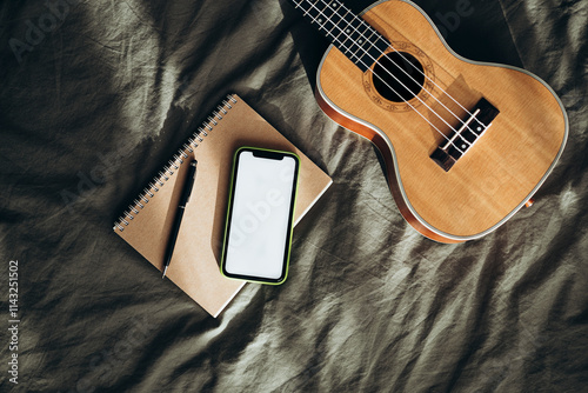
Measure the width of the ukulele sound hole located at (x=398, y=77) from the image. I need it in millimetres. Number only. 56
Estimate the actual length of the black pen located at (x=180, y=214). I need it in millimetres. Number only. 140
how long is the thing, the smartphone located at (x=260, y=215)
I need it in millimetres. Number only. 151
